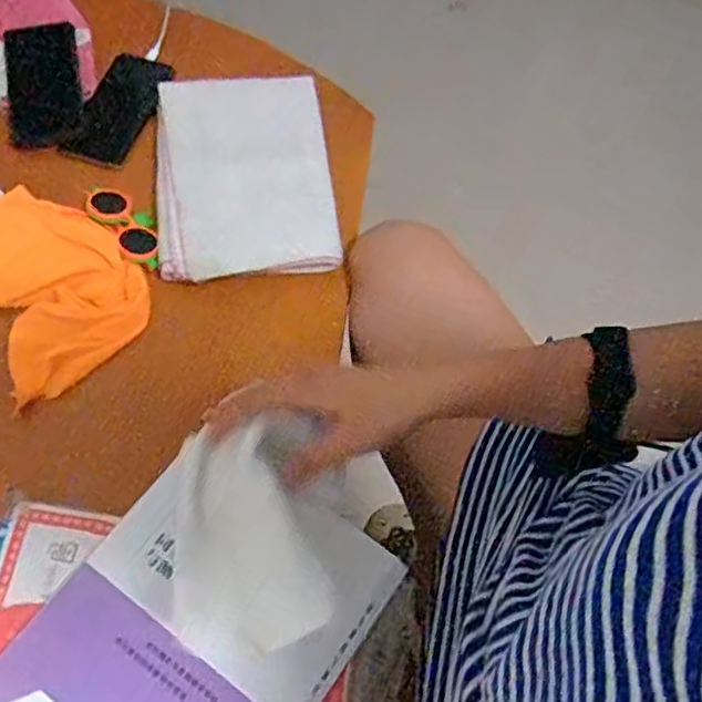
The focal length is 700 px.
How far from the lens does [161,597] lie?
525 millimetres

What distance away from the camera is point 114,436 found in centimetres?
64.4

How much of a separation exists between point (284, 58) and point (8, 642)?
679 mm

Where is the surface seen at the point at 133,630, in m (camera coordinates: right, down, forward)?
(-0.162, 0.208, 0.519)

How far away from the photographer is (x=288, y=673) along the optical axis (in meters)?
0.513

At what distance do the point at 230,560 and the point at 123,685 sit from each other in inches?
4.47

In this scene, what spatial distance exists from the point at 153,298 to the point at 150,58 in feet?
1.057

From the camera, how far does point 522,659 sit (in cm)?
36.0

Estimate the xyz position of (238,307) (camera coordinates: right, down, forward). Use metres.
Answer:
(-0.111, -0.043, 0.686)

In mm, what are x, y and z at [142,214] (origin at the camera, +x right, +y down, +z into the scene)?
(-212, -139, 708)

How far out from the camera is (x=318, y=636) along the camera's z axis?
522 millimetres

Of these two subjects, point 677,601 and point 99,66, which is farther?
point 99,66

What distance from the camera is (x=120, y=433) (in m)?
0.645

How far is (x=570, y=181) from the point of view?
0.682 metres

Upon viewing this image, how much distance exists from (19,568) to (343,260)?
39.2 centimetres

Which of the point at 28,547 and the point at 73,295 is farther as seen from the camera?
the point at 73,295

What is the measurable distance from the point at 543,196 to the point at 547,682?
20.10 inches

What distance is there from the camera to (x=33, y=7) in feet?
2.495

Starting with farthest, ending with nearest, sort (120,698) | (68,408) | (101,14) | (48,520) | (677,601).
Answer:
(101,14) → (68,408) → (48,520) → (120,698) → (677,601)

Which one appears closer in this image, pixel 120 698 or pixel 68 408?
pixel 120 698

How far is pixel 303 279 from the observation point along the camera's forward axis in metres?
0.695

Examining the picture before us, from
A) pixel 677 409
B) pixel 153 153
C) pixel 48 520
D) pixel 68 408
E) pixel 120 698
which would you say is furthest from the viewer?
pixel 153 153

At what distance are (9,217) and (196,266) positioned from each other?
0.181 metres
